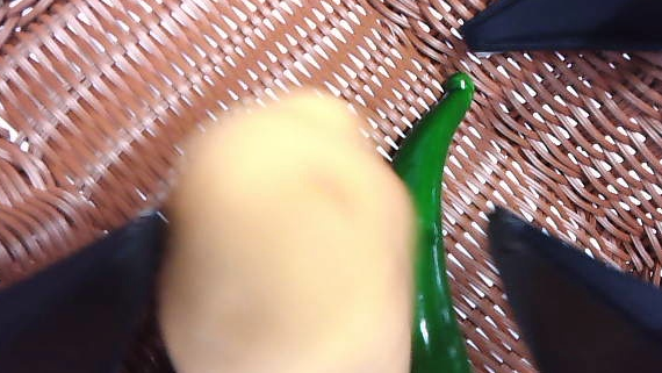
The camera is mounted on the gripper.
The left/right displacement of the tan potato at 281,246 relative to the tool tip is 1 cm to the left.
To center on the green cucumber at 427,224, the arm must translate right.
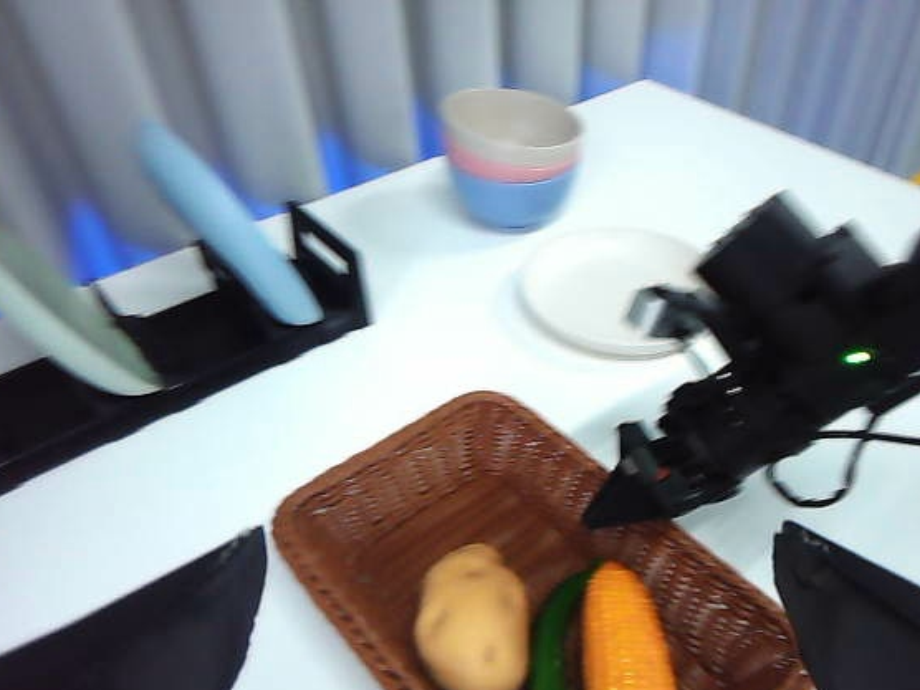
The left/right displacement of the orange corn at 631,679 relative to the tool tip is 6 cm to the right.
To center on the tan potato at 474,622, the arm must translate left.
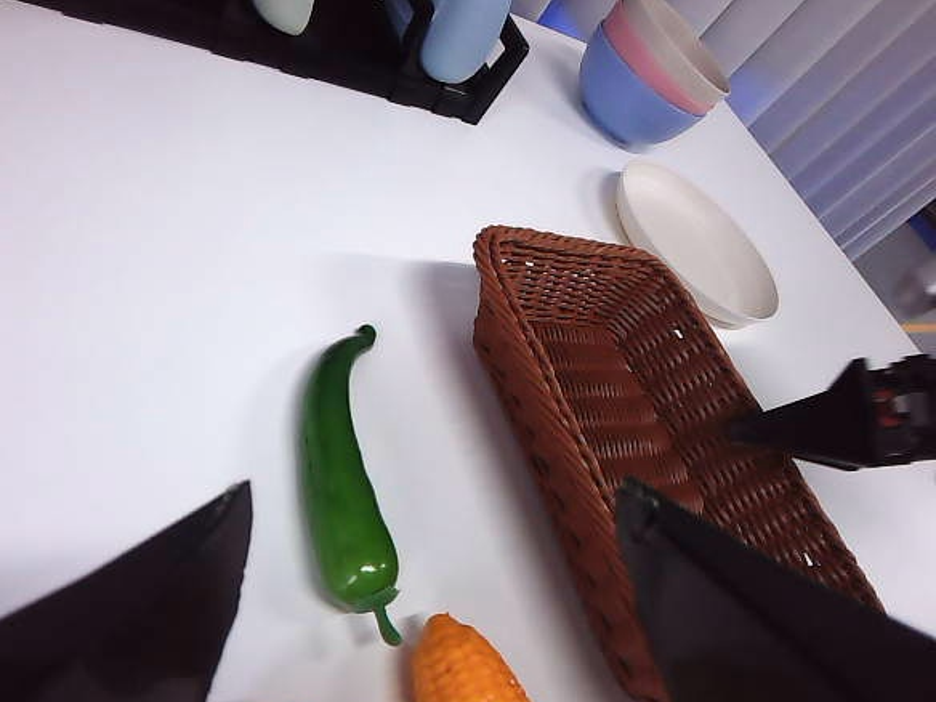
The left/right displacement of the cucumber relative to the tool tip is 4 cm to the left.
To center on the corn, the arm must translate right.
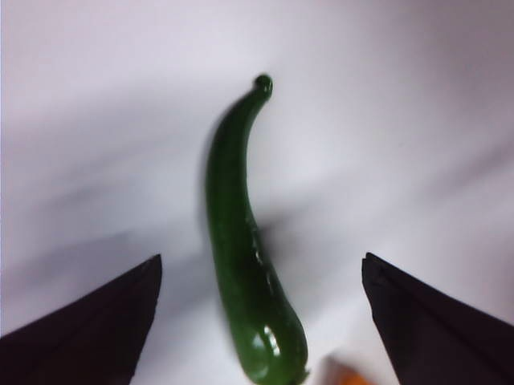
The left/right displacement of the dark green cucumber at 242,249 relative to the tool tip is 1 cm to the left.
